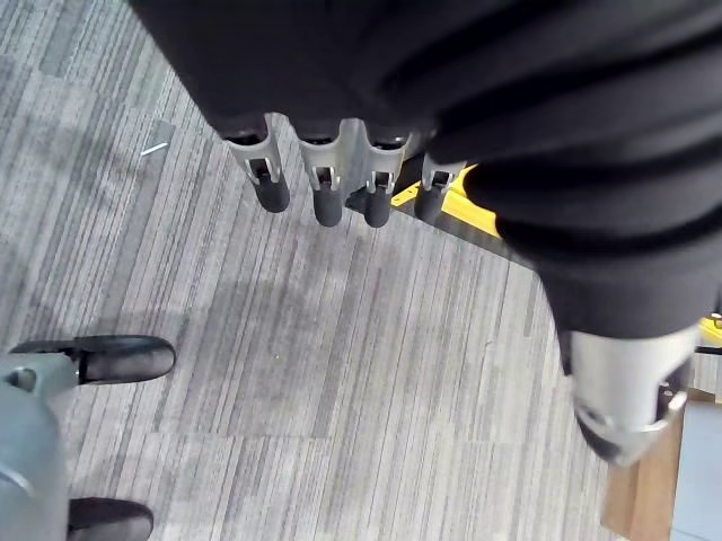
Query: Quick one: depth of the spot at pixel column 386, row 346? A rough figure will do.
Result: About 674 mm
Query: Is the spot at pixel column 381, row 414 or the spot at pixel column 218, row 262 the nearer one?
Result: The spot at pixel column 218, row 262
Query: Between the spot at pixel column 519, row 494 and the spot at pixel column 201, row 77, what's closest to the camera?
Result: The spot at pixel column 201, row 77
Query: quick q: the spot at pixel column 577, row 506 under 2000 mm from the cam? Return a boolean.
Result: True
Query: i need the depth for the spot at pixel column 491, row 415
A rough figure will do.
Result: About 837 mm
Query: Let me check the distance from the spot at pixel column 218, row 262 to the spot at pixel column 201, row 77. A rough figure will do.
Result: About 497 mm
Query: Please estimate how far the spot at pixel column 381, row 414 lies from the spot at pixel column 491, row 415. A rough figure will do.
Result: About 318 mm
